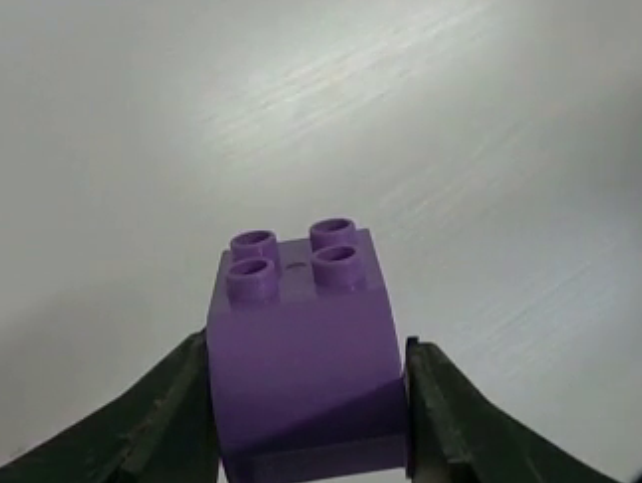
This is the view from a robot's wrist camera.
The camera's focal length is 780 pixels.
Q: What's the distance to the surface at (x=277, y=255) from the camera position?
A: 157 millimetres
Q: For my depth test, please say which of the surface at (x=116, y=462) and the surface at (x=148, y=140) is the farther object.
A: The surface at (x=148, y=140)
Q: How far is the surface at (x=148, y=140) located from the surface at (x=420, y=324)?
A: 154 millimetres
Q: Order the surface at (x=14, y=12) and the surface at (x=420, y=324) by distance to the camera: which is closest?
A: The surface at (x=14, y=12)
Q: Which is more close to camera, the surface at (x=340, y=309) or the surface at (x=342, y=122)?
A: The surface at (x=340, y=309)
Q: Find the real distance, not the image one, between the surface at (x=116, y=462) and the surface at (x=342, y=122).
A: 289 millimetres
